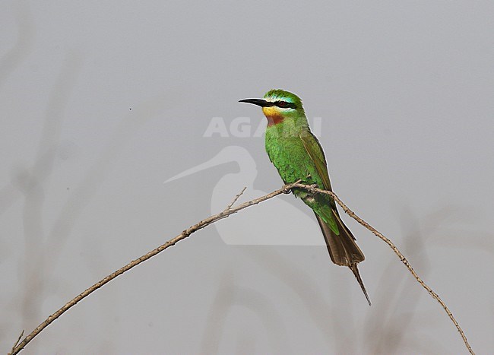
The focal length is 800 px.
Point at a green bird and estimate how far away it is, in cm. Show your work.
Pixel: (308, 170)
Endpoints: (268, 91), (368, 302)
Apparent size = √((368 − 268)² + (302 − 91)²) = 233 px
Actual size ≈ 26.5 cm
Distance from the camera = focal length × actual size ÷ apparent size = 800 × 26.5 ÷ 233 = 91.0 cm
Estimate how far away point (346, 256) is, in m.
0.85
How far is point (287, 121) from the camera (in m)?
0.91
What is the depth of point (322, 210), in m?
0.87
